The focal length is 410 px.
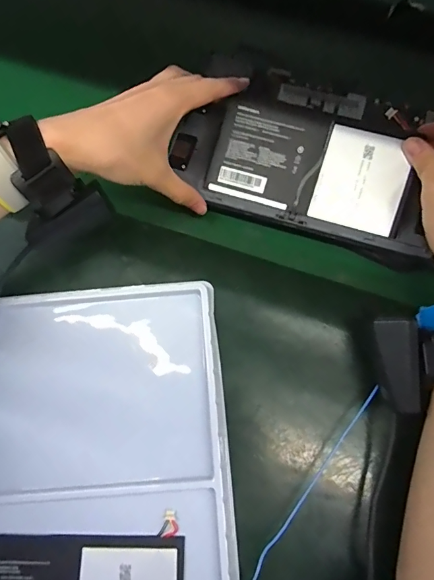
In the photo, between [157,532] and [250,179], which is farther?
[250,179]

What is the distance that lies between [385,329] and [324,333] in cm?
5.9

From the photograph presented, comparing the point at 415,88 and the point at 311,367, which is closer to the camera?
the point at 311,367

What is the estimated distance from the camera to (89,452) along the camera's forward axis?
1.096 ft

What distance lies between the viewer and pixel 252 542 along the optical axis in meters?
0.313

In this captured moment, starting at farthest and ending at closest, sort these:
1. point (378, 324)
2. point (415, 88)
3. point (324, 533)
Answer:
point (415, 88) → point (324, 533) → point (378, 324)

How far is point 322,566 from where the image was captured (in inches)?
12.49

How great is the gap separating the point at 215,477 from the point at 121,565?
0.306ft

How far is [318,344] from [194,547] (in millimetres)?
182

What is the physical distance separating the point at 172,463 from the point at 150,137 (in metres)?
0.253

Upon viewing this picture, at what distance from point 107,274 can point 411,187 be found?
0.276 metres

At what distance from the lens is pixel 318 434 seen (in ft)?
1.073

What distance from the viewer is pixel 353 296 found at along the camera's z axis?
348 mm

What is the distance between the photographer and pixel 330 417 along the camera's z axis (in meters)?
0.329

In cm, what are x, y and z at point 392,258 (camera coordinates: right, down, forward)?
(15.5, -2.8, 35.7)

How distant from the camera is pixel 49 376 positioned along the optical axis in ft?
1.141

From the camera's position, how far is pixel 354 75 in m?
0.470

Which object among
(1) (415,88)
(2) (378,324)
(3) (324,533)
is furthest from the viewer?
(1) (415,88)

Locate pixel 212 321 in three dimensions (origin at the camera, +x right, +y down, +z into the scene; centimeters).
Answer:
(-0.4, 2.7, 34.7)

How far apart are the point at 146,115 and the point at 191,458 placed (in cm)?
26.4

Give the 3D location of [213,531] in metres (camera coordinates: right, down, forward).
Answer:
(-0.003, 0.179, 0.301)

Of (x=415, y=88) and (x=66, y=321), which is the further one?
(x=415, y=88)

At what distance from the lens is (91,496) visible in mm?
320
